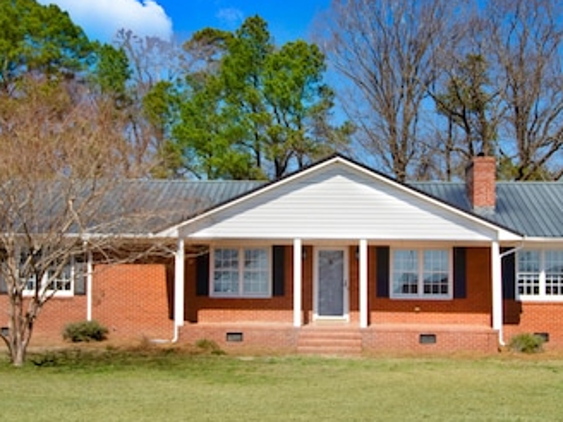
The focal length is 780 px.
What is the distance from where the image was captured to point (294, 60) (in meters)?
34.6

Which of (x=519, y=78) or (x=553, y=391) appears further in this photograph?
(x=519, y=78)

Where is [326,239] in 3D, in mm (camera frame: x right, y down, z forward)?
(1166, 724, 19919)

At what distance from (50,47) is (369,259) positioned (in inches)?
795

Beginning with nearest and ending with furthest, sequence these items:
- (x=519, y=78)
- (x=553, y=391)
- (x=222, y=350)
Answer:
1. (x=553, y=391)
2. (x=222, y=350)
3. (x=519, y=78)

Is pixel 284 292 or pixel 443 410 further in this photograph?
pixel 284 292

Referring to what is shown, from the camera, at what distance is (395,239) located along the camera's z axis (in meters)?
19.9

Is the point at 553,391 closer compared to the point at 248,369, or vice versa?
the point at 553,391

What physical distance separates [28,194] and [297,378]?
20.9 ft

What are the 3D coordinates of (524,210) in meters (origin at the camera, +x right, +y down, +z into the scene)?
(6.89, -0.02, 21.97)

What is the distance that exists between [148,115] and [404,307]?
1914cm

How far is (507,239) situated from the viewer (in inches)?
769

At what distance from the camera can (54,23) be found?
34.9 meters

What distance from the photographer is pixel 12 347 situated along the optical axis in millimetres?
15856

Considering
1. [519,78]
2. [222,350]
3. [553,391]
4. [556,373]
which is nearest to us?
[553,391]

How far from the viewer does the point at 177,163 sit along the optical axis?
34316 millimetres

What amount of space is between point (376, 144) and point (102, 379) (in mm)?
24372

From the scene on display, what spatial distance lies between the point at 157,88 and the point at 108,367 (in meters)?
22.5

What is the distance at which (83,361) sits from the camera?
16.8m

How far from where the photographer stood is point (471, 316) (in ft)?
67.7

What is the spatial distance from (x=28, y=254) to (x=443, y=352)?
9.97 meters

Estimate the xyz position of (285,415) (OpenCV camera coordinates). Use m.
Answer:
(0.06, 2.71, 10.32)

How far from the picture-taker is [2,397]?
38.5 feet
